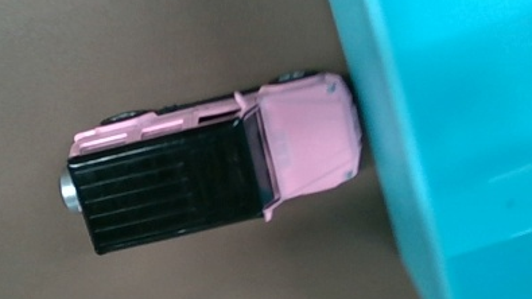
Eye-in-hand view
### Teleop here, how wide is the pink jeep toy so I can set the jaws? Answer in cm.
It's about 5.5 cm across.

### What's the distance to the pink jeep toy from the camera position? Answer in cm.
20.2 cm, roughly.

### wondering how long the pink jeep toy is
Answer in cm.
Probably 13.1 cm.

